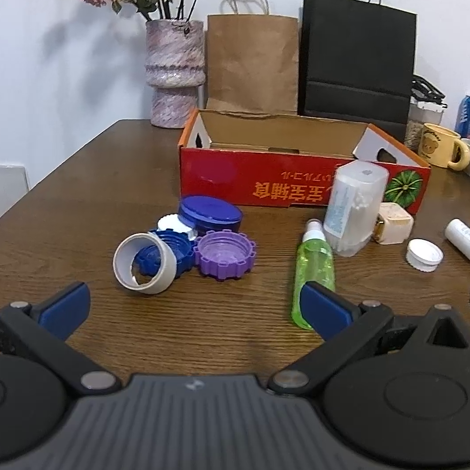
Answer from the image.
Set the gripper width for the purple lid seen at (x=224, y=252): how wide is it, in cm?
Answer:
5.1 centimetres
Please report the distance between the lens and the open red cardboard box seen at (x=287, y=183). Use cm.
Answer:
37.2 centimetres
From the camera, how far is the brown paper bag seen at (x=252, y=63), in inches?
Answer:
26.2 inches
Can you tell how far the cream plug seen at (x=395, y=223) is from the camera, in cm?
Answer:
30.6 centimetres
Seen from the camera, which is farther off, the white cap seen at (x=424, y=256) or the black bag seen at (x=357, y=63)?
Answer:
The black bag
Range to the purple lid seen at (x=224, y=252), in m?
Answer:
0.284 metres
